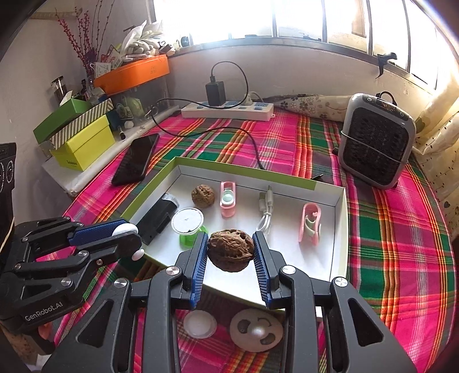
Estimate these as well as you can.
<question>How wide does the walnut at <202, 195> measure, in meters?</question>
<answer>0.029 meters.</answer>
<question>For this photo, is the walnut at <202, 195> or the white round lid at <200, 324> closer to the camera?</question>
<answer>The white round lid.</answer>
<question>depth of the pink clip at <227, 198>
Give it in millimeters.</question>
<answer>202 millimeters.</answer>
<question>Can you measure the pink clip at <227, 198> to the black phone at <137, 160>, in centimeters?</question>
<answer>22.4 centimeters.</answer>
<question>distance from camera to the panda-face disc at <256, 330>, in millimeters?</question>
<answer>103 millimeters.</answer>
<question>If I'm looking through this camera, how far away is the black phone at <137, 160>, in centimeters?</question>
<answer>31.5 centimeters.</answer>
